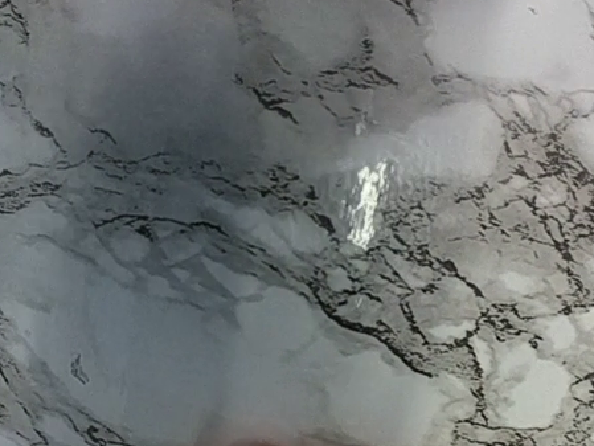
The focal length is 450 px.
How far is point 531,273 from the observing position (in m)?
0.10

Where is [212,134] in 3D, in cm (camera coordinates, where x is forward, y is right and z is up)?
(9.6, -1.9, 2.0)

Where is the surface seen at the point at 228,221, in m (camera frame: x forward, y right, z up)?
(0.098, -0.015, 0.000)

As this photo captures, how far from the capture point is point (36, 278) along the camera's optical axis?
0.10 meters

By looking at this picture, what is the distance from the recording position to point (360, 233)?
99 mm

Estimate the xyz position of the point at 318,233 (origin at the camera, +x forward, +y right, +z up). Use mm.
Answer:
(99, 5, -2)

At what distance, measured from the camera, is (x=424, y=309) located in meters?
0.10

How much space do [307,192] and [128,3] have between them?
0.06 metres

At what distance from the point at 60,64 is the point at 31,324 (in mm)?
65

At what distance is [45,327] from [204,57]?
0.08 meters

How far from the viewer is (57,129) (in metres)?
0.09

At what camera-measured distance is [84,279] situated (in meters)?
0.10

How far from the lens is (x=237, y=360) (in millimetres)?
100

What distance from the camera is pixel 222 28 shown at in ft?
0.31

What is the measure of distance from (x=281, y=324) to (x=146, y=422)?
0.141 ft

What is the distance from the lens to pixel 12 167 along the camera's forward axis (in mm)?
94
